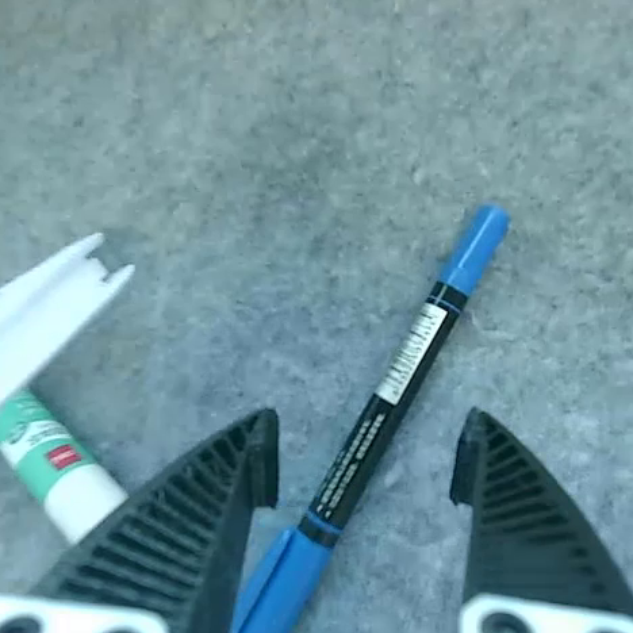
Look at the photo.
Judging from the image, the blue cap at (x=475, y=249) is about 27 mm long.
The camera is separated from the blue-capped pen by 160 mm.
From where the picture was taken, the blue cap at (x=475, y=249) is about 171 mm away.
